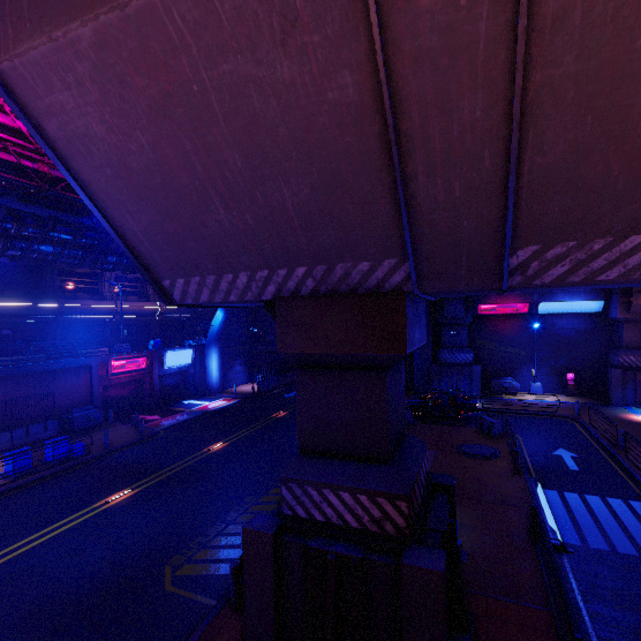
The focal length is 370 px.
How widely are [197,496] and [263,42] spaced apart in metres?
15.5

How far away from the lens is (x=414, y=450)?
859 centimetres

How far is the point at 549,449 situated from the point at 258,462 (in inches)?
597

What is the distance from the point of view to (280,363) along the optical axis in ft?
133

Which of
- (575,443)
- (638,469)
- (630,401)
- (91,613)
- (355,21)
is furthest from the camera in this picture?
(630,401)

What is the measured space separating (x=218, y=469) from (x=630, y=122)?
18428mm

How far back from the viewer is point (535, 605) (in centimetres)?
853

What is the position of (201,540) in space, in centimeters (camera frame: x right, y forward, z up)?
(-391, 1191, -722)

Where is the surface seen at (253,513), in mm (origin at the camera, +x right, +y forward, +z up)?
(-2500, 13476, -7179)

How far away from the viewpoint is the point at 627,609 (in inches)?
338

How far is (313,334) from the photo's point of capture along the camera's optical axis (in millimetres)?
7422

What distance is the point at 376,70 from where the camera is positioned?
442cm

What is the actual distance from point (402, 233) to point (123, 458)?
786 inches

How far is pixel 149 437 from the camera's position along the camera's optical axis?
22641mm

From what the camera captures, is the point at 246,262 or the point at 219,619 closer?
the point at 246,262

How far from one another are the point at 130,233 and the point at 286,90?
445 cm

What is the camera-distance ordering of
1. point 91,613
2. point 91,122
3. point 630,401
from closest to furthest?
point 91,122, point 91,613, point 630,401

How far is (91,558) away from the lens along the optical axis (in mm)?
11130

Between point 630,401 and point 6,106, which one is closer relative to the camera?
point 6,106

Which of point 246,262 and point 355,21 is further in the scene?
point 246,262

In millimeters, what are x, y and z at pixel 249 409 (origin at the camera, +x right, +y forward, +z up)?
(-5667, 29335, -7188)

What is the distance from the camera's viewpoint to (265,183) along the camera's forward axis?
19.3 feet

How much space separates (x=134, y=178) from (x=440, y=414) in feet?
76.9
